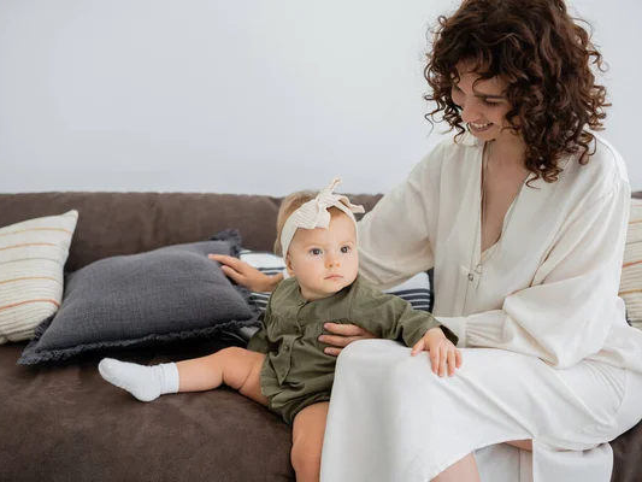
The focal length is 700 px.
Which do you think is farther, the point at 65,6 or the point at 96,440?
the point at 65,6

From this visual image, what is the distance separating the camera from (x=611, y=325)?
160 centimetres

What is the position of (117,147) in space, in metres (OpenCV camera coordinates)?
(-0.77, -0.35, 2.65)

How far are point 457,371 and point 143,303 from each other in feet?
2.93

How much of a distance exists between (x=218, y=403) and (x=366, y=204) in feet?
3.18

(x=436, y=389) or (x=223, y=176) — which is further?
(x=223, y=176)

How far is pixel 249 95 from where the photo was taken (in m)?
2.65

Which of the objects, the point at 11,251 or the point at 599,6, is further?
the point at 599,6

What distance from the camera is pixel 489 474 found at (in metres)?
1.47

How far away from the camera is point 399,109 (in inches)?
106

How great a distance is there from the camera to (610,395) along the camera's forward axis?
151cm

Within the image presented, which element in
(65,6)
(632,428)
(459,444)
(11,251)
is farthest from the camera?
(65,6)

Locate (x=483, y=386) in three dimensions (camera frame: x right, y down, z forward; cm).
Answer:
(32, 29, 139)

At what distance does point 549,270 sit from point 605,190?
205 millimetres

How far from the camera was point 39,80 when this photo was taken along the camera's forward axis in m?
2.58

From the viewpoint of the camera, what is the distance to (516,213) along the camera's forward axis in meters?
1.61

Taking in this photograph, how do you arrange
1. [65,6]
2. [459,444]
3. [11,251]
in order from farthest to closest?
1. [65,6]
2. [11,251]
3. [459,444]

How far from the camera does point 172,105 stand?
2.63m

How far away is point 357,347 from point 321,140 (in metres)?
1.35

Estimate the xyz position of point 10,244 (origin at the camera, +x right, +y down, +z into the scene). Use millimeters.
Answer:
(-935, 9, 2115)

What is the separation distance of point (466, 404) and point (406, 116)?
5.12ft

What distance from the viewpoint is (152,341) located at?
188 cm

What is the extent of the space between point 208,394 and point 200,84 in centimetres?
132
